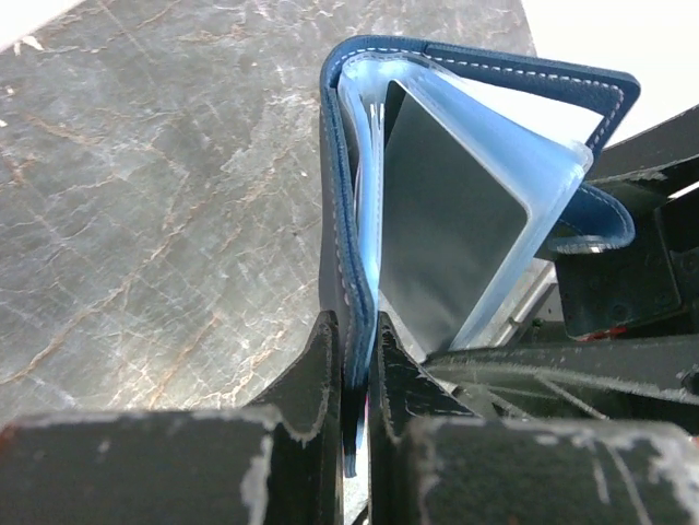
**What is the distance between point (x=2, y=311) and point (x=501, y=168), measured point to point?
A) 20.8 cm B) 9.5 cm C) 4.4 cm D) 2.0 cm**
A

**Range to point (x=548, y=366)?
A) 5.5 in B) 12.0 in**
A

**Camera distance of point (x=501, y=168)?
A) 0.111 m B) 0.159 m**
A

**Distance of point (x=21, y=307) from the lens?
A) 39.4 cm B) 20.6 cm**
B

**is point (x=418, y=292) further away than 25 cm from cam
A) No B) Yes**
A

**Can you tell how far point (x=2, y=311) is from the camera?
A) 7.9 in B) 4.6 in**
A

